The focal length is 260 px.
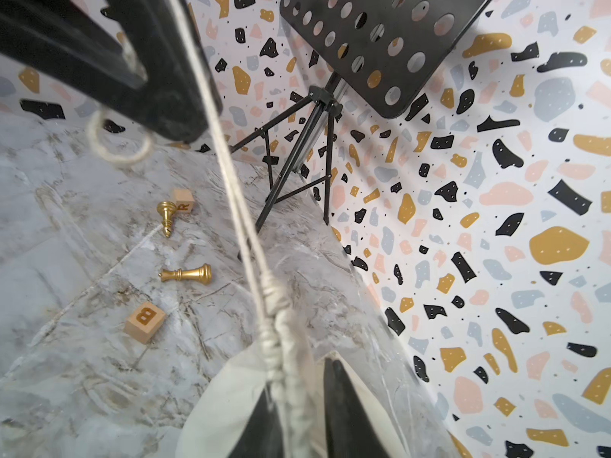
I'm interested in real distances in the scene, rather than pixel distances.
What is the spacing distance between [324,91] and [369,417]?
0.495 meters

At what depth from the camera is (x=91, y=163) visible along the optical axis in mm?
442

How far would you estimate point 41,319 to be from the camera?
0.285m

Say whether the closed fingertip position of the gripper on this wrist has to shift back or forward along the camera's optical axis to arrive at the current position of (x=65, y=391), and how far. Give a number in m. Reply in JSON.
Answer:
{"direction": "forward", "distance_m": 0.165}

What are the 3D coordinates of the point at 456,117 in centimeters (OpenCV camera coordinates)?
(29.9, -20.4, 49.7)

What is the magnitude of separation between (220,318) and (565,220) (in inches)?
21.30

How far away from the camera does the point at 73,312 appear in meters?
0.302

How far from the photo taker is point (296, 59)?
0.625 m

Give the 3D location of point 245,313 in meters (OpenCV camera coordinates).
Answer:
(-0.095, 0.125, 0.410)

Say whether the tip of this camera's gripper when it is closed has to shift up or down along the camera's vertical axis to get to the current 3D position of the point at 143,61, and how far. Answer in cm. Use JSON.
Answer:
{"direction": "up", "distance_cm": 9.0}

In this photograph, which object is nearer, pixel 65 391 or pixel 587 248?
pixel 65 391

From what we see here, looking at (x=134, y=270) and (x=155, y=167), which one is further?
(x=155, y=167)

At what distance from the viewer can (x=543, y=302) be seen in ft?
1.307

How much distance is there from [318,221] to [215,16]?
0.464 m

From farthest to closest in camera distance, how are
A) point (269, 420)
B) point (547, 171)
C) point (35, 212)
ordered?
1. point (547, 171)
2. point (35, 212)
3. point (269, 420)

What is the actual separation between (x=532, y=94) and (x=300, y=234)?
48.7cm

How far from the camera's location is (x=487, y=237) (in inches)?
17.95

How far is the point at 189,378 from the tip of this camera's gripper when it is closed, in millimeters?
292

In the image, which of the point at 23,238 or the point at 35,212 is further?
the point at 35,212

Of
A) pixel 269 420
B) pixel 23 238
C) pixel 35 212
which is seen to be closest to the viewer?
pixel 269 420

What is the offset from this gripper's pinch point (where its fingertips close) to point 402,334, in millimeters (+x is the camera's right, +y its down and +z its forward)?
(214, 169, 471)

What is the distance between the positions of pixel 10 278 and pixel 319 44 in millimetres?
518

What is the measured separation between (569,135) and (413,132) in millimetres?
253

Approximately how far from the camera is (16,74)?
449mm

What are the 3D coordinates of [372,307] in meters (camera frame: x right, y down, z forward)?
(0.151, 0.164, 0.577)

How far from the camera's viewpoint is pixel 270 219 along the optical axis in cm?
59.0

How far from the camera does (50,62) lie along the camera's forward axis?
0.217 feet
